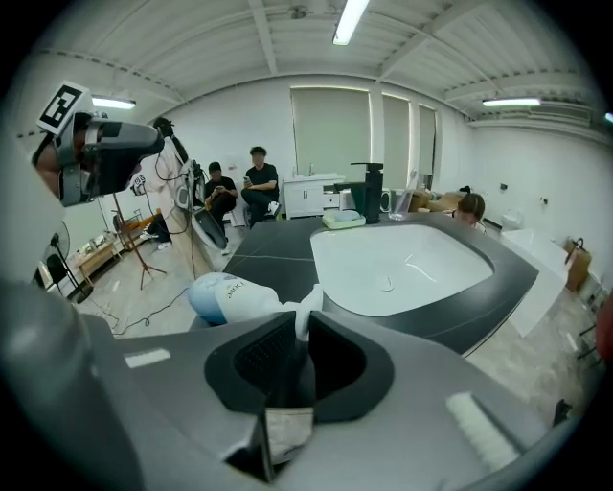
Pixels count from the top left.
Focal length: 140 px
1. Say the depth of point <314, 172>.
2.60 meters
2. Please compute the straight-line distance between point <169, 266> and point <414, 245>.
2.49 meters
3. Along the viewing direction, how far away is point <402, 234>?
0.38 meters
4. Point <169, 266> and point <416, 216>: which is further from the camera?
Point <169, 266>
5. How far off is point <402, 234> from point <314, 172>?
2.56 meters
